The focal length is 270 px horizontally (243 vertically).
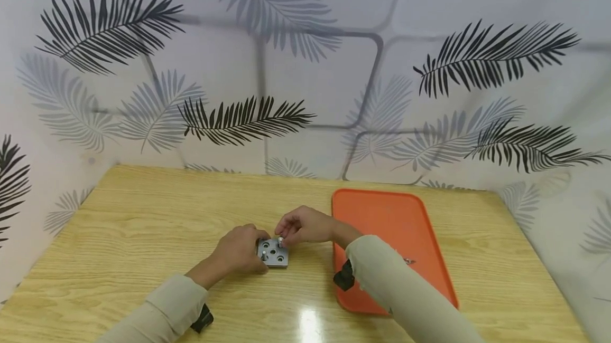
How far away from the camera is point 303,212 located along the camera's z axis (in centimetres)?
48.6

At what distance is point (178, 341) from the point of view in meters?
0.42

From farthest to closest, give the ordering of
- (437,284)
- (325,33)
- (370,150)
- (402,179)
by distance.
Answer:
(402,179)
(370,150)
(437,284)
(325,33)

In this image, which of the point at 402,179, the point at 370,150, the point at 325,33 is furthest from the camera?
the point at 402,179

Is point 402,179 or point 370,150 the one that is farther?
point 402,179

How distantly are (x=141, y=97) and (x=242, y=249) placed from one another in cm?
37.2

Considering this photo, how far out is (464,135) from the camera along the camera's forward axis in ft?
1.79

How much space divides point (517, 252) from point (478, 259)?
96mm

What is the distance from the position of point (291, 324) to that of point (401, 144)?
446mm

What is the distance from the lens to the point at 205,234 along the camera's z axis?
56.9cm

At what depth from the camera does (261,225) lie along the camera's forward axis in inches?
22.90

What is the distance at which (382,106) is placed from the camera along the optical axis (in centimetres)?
51.9

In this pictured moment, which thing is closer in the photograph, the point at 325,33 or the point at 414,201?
the point at 325,33

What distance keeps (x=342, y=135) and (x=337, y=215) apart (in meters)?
0.20

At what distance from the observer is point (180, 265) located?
1.694 ft

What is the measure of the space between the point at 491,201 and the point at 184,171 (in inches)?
30.90

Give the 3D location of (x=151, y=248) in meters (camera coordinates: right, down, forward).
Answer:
(-0.307, 0.170, 0.534)

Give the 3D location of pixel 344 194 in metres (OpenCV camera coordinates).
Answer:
(0.095, 0.061, 0.659)

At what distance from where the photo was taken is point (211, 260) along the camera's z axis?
0.41 meters

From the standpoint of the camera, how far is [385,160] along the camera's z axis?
2.109 feet

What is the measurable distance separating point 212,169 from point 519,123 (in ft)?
2.22

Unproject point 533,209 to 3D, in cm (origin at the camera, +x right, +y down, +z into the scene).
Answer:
(51.2, 9.5, 62.2)

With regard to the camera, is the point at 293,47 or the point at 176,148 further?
the point at 176,148
